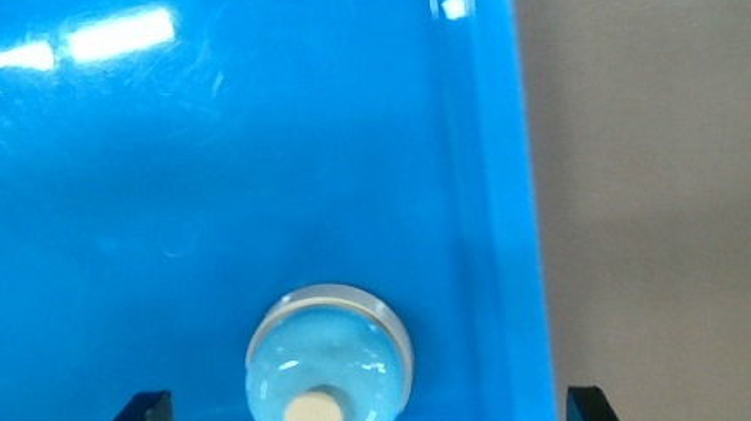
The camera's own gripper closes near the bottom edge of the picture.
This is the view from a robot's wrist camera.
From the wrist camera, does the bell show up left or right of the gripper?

Left

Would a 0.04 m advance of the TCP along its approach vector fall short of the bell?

Yep

